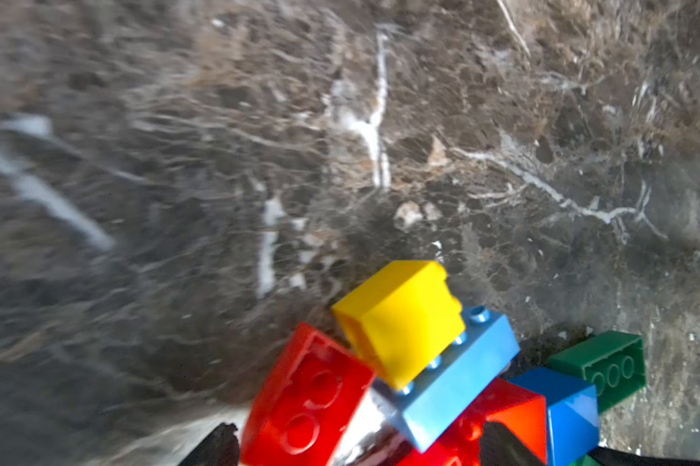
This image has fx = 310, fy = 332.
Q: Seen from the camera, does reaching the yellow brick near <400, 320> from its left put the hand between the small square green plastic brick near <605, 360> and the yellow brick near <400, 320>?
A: no
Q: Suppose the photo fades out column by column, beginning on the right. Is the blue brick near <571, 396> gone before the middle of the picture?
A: yes
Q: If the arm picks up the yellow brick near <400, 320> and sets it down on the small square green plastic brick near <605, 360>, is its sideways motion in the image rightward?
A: yes
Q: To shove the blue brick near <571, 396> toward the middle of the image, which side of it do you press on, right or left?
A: right
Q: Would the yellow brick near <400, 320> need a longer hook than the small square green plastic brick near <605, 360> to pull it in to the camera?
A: no
